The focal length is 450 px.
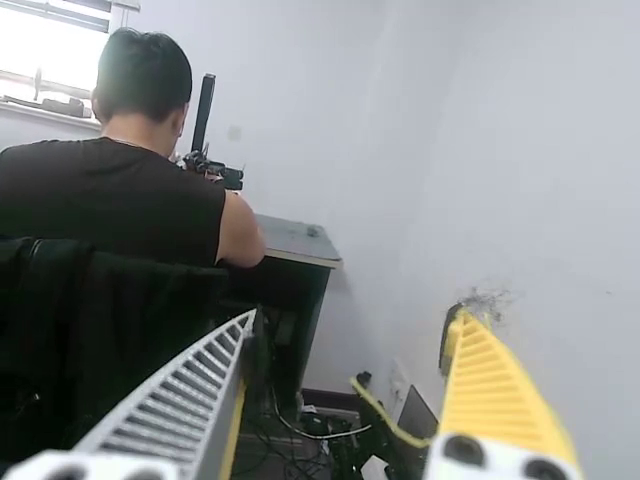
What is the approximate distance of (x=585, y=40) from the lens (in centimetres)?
99.6

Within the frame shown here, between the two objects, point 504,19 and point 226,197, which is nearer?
point 226,197

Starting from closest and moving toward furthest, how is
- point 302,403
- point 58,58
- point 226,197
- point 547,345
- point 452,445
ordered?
point 452,445, point 226,197, point 547,345, point 58,58, point 302,403

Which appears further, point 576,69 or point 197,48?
point 197,48

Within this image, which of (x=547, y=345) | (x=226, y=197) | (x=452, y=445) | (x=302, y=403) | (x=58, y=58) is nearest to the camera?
(x=452, y=445)

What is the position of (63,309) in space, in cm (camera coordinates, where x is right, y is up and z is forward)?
(-26.7, -8.3, 50.1)

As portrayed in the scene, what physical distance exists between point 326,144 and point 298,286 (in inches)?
23.77

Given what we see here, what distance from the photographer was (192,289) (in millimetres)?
563

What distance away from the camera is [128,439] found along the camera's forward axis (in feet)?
0.264

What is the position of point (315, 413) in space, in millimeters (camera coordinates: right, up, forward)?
(38, -816, 2068)

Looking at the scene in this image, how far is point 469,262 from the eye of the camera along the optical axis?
1.343m

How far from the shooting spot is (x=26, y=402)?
539mm

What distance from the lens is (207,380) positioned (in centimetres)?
10.0

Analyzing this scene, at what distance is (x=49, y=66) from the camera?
143.4cm

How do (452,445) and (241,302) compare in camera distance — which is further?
(241,302)

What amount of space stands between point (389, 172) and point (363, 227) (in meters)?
0.237

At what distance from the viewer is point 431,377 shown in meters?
1.501

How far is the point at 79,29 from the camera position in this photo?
4.640 ft

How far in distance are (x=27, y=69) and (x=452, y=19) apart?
139.2 cm

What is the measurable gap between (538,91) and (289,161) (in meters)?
0.843

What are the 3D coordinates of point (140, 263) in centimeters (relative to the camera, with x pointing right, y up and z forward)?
(-19.5, -3.5, 53.2)

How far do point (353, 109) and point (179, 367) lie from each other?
63.67 inches

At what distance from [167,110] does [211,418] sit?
0.747m
